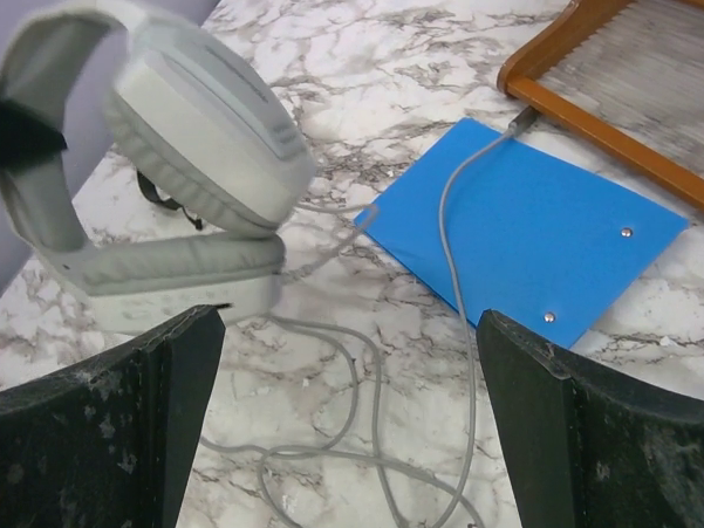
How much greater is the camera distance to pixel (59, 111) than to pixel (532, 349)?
19.2 cm.

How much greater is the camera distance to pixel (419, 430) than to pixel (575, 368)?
25.9 cm.

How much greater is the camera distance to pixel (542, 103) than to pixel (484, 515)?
10.3 cm.

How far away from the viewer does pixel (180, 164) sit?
Pixel (180, 164) sits about 20.8 cm away.

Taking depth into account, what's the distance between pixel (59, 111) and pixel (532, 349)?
That's roughly 32.0 cm.

